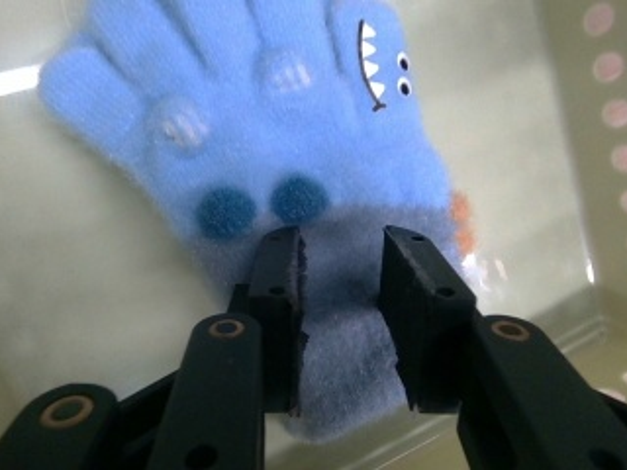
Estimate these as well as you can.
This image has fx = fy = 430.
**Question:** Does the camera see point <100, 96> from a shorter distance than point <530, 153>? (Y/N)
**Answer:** Y

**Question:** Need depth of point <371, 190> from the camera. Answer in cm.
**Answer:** 9.6 centimeters

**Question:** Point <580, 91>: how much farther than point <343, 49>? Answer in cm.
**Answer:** 3.2 centimeters

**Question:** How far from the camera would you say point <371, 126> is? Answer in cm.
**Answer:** 9.8 centimeters

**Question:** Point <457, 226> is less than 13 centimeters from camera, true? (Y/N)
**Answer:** Y

